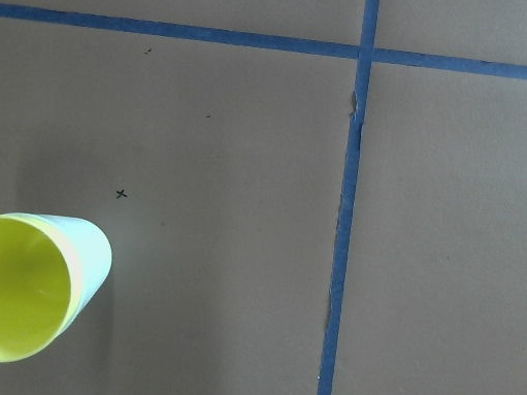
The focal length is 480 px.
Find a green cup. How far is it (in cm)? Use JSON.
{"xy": [15, 273], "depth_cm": 32.2}
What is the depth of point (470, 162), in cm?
35.0
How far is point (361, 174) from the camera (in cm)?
34.9
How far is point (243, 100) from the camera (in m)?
0.35
